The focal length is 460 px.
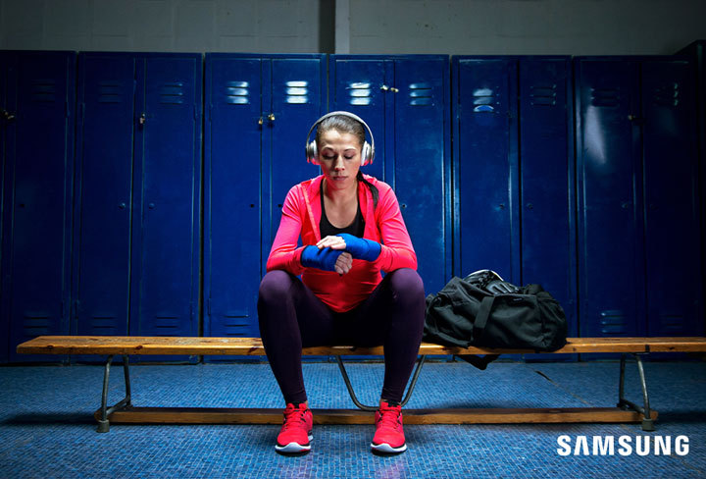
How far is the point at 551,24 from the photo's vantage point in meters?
3.74

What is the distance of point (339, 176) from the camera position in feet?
5.30

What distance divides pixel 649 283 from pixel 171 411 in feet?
10.1

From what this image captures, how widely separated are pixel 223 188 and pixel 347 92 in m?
1.09

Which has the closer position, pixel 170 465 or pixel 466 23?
pixel 170 465

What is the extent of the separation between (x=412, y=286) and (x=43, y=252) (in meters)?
2.75

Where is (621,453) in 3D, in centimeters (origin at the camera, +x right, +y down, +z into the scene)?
(90, 72, 154)

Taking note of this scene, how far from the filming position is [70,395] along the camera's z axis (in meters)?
2.28

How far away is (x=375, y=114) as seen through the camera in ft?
10.5

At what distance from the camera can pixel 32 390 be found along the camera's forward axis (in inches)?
94.0

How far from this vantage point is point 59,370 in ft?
9.41

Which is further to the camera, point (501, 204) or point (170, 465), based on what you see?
point (501, 204)

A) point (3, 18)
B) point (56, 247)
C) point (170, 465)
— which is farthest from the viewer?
point (3, 18)

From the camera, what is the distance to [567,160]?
10.5 feet

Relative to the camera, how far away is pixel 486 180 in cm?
320

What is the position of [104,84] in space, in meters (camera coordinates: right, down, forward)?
(-1.70, -1.05, 3.13)

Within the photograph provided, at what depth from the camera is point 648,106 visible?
322 cm

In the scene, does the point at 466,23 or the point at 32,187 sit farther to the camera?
the point at 466,23

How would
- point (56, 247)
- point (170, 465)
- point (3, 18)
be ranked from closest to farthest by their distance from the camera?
1. point (170, 465)
2. point (56, 247)
3. point (3, 18)

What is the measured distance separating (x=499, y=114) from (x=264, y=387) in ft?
7.76

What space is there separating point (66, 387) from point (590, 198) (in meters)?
3.44

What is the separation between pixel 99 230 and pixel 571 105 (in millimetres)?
3361

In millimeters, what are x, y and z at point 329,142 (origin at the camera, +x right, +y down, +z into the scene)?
(-80, -337, 1601)
